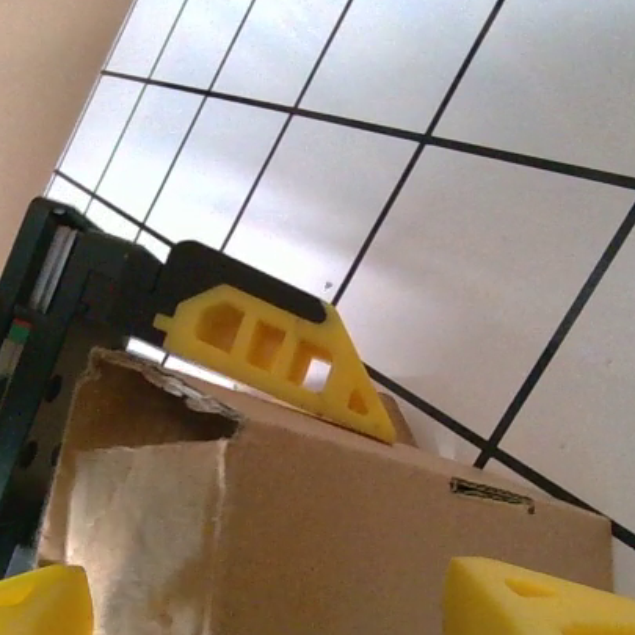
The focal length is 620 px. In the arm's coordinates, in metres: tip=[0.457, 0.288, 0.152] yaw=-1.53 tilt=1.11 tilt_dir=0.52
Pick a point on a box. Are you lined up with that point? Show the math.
Box: pixel (267, 547)
Going straight down, the gripper lands at: (264, 594)
Error right in the picture ≈ 0.002 m
Error up in the picture ≈ 0.006 m
Picture right, in the arm's axes = (cos(yaw), sin(yaw)) = (cos(-1.53), sin(-1.53)) = (0.041, -0.999)
Picture up, in the arm's axes = (-sin(yaw), cos(yaw)) = (0.999, 0.041)
Move = error right × picture right + error up × picture up = 0.002 × (0.041, -0.999) + 0.006 × (0.999, 0.041) = (0.006, -0.002) m
New position = tip + move = (0.457, 0.288) + (0.006, -0.002) = (0.463, 0.286) m
Length of the move = √(0.006² + (-0.002)²) = 0.006 m
Lined up (within 0.02 m)? 0.006 < 0.02, so yes
